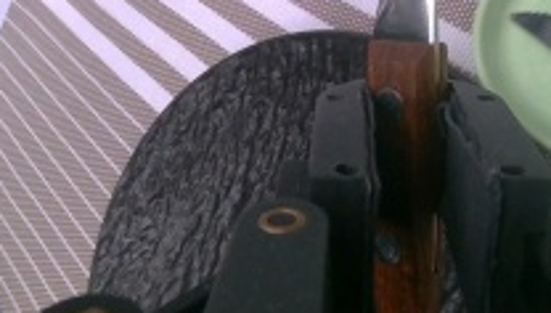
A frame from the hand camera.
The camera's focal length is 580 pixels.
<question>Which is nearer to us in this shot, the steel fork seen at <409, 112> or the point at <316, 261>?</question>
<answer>point at <316, 261></answer>
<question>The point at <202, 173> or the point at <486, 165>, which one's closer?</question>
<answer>point at <486, 165></answer>
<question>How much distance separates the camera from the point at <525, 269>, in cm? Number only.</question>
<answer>7.1</answer>
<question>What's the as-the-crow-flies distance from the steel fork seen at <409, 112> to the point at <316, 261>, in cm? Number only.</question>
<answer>3.6</answer>
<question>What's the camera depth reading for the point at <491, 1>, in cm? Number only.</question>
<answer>17.3</answer>
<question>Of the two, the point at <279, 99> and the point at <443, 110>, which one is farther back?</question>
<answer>point at <279, 99></answer>
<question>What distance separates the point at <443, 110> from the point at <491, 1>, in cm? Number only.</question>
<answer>10.2</answer>
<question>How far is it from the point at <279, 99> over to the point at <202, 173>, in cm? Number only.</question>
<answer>4.7</answer>
